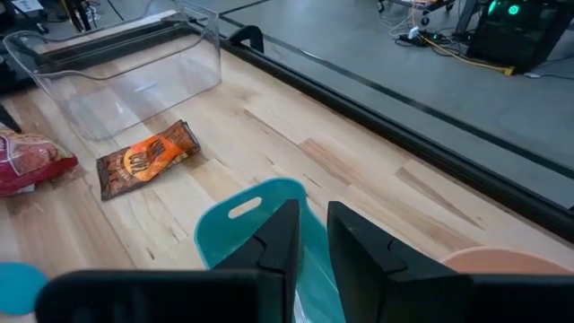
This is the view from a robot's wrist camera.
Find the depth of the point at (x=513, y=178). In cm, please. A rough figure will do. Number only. 152
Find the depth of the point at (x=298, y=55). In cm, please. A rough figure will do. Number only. 259
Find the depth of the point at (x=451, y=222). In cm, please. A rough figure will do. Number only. 31
